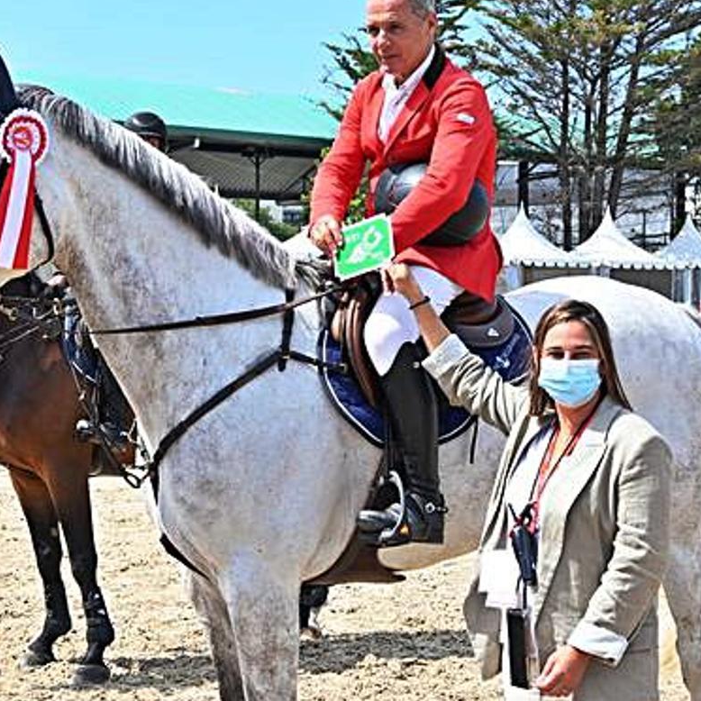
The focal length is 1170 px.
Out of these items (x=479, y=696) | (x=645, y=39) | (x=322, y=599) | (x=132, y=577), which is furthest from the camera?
(x=645, y=39)

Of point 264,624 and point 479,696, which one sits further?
point 479,696

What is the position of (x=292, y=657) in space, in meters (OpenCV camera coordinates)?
(-0.17, 0.88, 3.38)

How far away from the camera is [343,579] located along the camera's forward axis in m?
3.78

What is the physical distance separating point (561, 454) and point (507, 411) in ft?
1.72

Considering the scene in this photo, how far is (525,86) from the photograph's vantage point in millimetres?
30118

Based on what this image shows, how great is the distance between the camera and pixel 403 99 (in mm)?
3673

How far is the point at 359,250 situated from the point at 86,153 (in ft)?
2.80

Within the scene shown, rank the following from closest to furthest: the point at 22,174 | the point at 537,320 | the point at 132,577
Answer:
1. the point at 22,174
2. the point at 537,320
3. the point at 132,577

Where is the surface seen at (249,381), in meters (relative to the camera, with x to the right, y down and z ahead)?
(-0.30, 0.09, 3.48)

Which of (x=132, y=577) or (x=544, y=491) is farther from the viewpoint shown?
(x=132, y=577)

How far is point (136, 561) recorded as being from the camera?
770 cm

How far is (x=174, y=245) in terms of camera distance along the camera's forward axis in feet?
11.5

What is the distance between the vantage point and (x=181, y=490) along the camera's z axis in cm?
338

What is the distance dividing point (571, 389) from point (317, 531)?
47.3 inches

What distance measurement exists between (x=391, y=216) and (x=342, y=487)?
0.84m

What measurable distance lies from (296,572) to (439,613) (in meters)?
3.27

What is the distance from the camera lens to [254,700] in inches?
132

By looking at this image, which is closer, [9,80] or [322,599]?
[9,80]

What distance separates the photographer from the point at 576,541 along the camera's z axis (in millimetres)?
2497

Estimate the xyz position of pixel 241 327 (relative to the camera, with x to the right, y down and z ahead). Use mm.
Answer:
(-333, -70, 3552)

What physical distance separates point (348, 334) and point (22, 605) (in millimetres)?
3984

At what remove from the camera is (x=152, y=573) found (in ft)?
24.2
